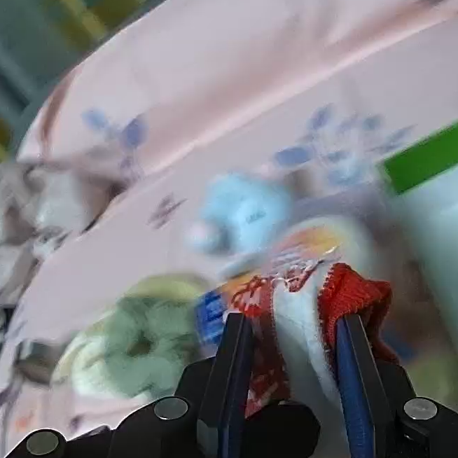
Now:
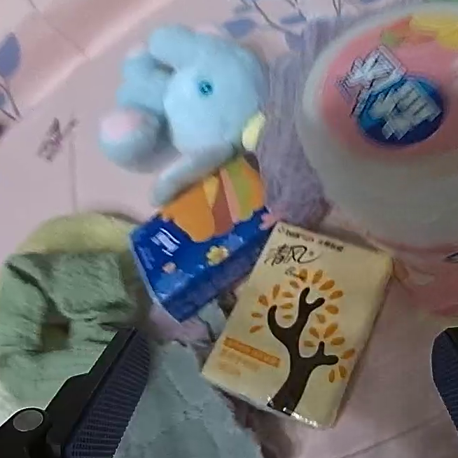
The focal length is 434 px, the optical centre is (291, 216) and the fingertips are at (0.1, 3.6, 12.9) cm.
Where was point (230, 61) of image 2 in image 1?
[273, 200]
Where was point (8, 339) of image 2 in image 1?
[113, 343]
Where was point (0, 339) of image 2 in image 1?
[108, 342]
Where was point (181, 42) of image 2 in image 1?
[243, 185]
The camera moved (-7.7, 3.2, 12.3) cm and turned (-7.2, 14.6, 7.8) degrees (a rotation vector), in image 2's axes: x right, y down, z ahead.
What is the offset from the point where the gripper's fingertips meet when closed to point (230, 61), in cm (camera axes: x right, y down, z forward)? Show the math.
Match in image 1: (273, 200)
Lens distortion: too large to triangulate
Depth by eye ~ 20.7 cm
Right of the camera ~ -3.1 cm
Down from the camera ~ -7.8 cm
From the fingertips = (right, down, depth) - fingertips = (-3.1, -7.8, 20.7) - (0.1, 3.6, 12.9) = (-3.2, -11.4, 7.8) cm
If I closed now, would that point be between the fingertips? no
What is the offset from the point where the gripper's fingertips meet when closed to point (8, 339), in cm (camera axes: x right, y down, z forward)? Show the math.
Match in image 1: (113, 343)
Lens distortion: too large to triangulate
Depth by eye ~ 18.0 cm
Right of the camera ~ -14.4 cm
Down from the camera ~ 6.2 cm
From the fingertips = (right, down, depth) - fingertips = (-14.4, 6.2, 18.0) - (0.1, 3.6, 12.9) = (-14.5, 2.6, 5.1) cm
If I closed now, would that point be between the fingertips? no
